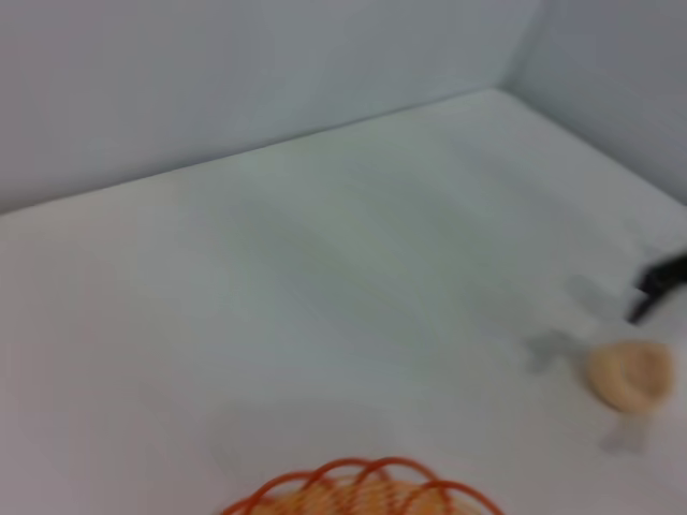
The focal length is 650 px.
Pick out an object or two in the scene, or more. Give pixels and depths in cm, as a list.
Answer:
- pastry (630, 373): 48.0 cm

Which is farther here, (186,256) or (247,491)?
(186,256)

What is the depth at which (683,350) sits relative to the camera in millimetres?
589

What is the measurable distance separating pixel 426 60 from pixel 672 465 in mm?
484

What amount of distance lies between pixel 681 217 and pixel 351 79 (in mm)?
477

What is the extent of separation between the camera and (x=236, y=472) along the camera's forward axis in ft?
1.105

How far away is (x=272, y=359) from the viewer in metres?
0.403

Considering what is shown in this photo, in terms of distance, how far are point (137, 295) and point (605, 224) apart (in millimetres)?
542

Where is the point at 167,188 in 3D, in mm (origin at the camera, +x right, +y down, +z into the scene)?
(-127, -55, 497)

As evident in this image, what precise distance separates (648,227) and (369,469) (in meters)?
0.555

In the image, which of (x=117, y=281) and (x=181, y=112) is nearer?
(x=117, y=281)

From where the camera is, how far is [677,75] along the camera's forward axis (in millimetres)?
818

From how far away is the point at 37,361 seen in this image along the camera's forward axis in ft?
1.128

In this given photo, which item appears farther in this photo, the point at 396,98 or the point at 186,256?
the point at 396,98

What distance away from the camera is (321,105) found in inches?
24.84

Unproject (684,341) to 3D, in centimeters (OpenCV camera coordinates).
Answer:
(31.7, 7.4, 60.1)

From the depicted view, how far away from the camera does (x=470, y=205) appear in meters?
0.657

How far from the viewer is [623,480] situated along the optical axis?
43.7cm
